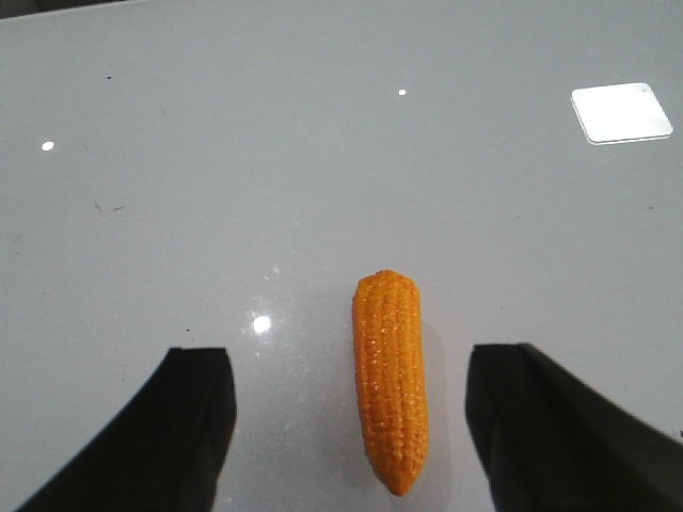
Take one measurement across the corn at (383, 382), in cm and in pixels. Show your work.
Real size ≈ 4.0 cm
Opposite edges: (356, 385), (423, 380)
Size in the image = √((423 - 356)² + (385 - 380)²) = 67 px
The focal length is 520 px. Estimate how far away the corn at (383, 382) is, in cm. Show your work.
Distance = focal length × real size / size in the image = 520 × 4.0 / 67 = 31.0 cm
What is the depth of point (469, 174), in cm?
45.8
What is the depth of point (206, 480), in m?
0.092
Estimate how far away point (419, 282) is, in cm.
39.8
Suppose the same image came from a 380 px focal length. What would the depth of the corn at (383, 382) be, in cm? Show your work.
Distance = focal length × real size / size in the image = 380 × 4.0 / 67 = 22.7 cm
